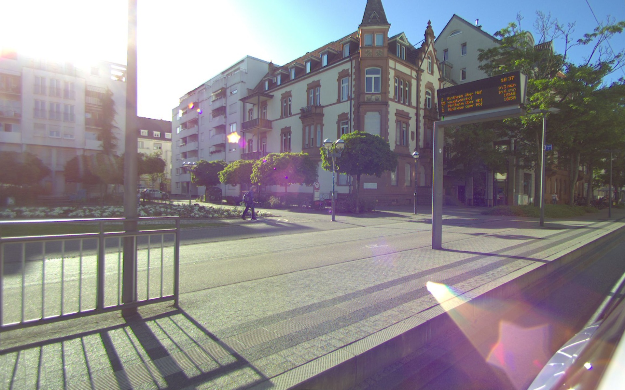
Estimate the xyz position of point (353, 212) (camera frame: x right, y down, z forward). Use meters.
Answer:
(2.95, 1.34, 21.00)

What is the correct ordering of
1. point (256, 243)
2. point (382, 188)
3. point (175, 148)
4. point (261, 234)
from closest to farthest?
1. point (256, 243)
2. point (261, 234)
3. point (382, 188)
4. point (175, 148)

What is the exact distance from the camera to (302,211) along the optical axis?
21288 millimetres

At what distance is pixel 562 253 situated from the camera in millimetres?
6380

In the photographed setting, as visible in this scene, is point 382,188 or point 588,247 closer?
point 588,247

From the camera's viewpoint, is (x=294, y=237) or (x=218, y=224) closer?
(x=294, y=237)

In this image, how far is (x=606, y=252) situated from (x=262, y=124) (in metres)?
34.8

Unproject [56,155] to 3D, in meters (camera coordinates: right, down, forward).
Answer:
(-32.34, -4.40, 41.52)

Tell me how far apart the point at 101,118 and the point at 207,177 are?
19.3 metres

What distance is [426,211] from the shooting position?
888 inches

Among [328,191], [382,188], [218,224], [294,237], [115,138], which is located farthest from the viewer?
[115,138]

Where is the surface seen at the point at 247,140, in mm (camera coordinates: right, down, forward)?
(-8508, -6783, 44891)

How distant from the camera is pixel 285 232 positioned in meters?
11.5

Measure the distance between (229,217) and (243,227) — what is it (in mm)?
3936

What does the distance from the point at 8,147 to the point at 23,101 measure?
5.54 meters

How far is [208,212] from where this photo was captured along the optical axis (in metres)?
16.6

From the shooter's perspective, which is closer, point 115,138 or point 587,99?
point 587,99

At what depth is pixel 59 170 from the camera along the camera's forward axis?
138ft

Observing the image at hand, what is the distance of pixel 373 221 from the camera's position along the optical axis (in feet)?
50.9

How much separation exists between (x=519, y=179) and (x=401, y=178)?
1471cm

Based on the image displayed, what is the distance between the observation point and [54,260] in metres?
6.76

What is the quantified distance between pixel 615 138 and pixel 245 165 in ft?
98.5

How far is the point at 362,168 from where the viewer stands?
20.3 metres
